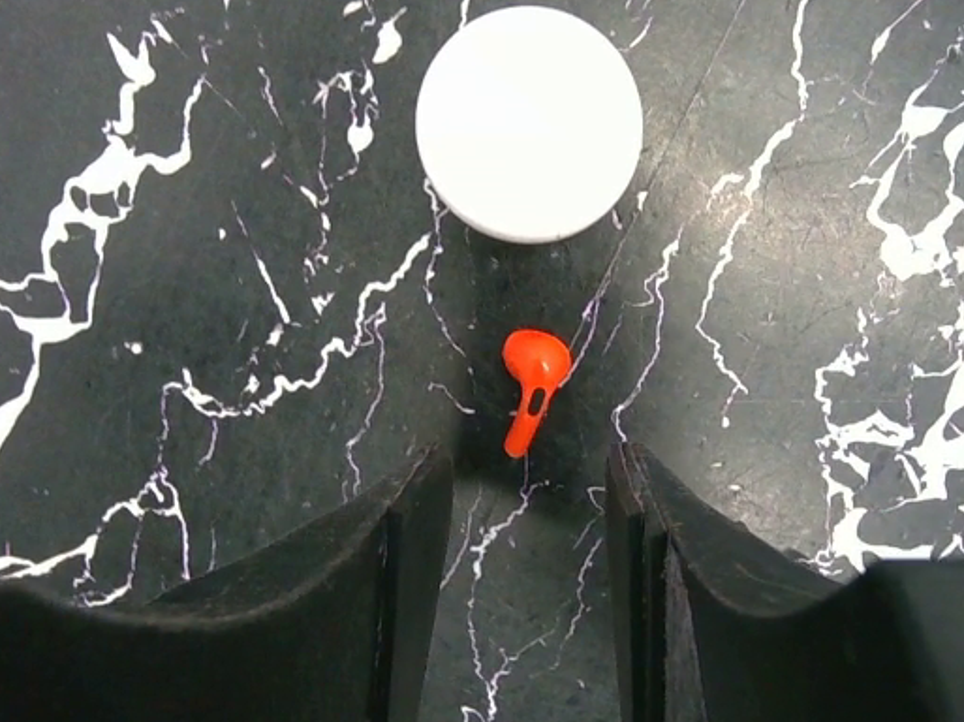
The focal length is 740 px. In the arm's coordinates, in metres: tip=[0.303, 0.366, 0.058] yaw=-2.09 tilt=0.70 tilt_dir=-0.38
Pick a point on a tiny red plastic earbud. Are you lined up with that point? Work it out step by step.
Tiny red plastic earbud: pixel (538, 358)
Where the gripper would land, going straight down: (547, 412)
Error right in the image ≈ -0.001 m
Error up in the image ≈ 0.014 m
Image right, in the arm's axes = (cos(yaw), sin(yaw)) = (cos(-2.09), sin(-2.09)) = (-0.496, -0.868)
Image up, in the arm's axes = (-sin(yaw), cos(yaw)) = (0.868, -0.496)
Move = error right * image right + error up * image up = -0.001 * (-0.496, -0.868) + 0.014 * (0.868, -0.496) = (0.013, -0.006) m
Target = tip + move = (0.303, 0.366) + (0.013, -0.006) = (0.316, 0.360) m
Length of the move = sqrt(0.013^2 + (-0.006)^2) = 0.014 m
Lined up (within 0.02 m)? 0.014 < 0.02, so yes
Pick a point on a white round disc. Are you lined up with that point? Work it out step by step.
White round disc: pixel (530, 102)
Where the gripper would land, going straight down: (547, 412)
Error right in the image ≈ -0.002 m
Error up in the image ≈ 0.072 m
Image right, in the arm's axes = (cos(yaw), sin(yaw)) = (cos(-2.09), sin(-2.09)) = (-0.496, -0.868)
Image up, in the arm's axes = (-sin(yaw), cos(yaw)) = (0.868, -0.496)
Move = error right * image right + error up * image up = -0.002 * (-0.496, -0.868) + 0.072 * (0.868, -0.496) = (0.063, -0.034) m
Target = tip + move = (0.303, 0.366) + (0.063, -0.034) = (0.366, 0.332) m
Length of the move = sqrt(0.063^2 + (-0.034)^2) = 0.072 m
Lined up (within 0.02 m)? 0.072 >= 0.02, so no
